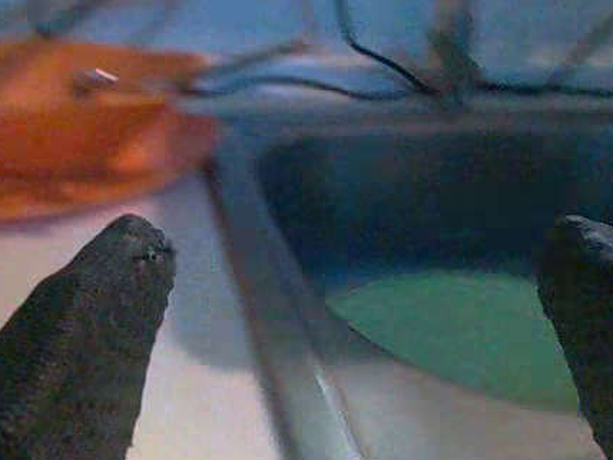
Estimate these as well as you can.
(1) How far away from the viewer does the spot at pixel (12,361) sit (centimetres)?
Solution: 6.4 cm
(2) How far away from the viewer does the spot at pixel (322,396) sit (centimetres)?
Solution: 22.0 cm
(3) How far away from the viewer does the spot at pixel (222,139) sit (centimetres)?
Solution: 44.0 cm
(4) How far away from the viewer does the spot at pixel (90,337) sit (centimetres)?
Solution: 7.1 cm
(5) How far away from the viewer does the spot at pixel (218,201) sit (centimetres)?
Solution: 35.8 cm
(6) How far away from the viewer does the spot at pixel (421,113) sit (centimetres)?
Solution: 53.9 cm
